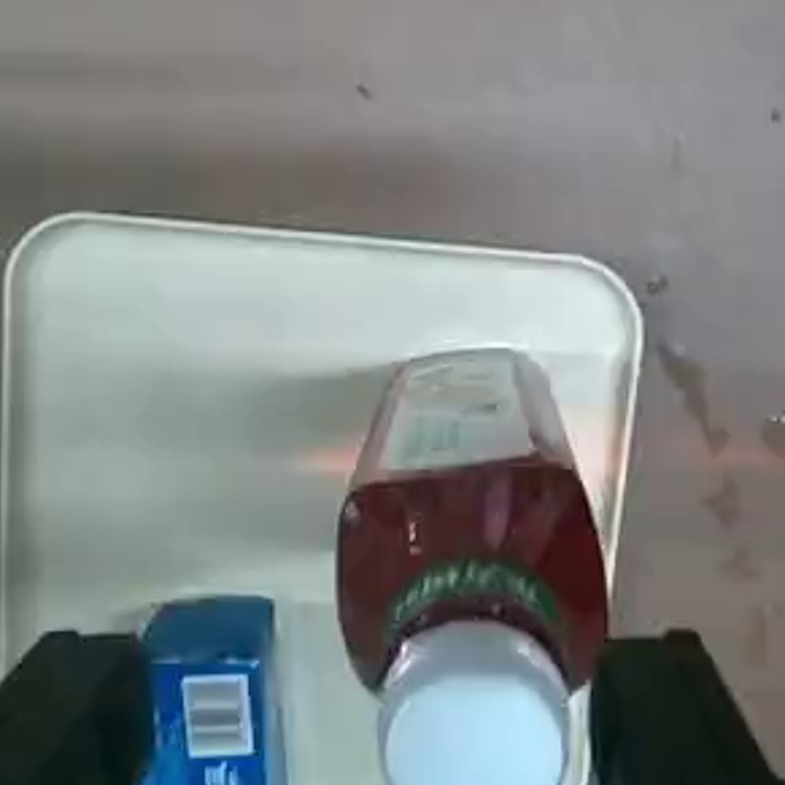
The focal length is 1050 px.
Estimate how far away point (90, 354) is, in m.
0.447
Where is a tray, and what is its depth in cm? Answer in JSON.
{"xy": [195, 365], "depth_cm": 44.7}
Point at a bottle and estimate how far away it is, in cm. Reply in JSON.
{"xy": [470, 562], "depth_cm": 24.7}
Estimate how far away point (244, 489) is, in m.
0.456
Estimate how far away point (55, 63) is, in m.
0.429
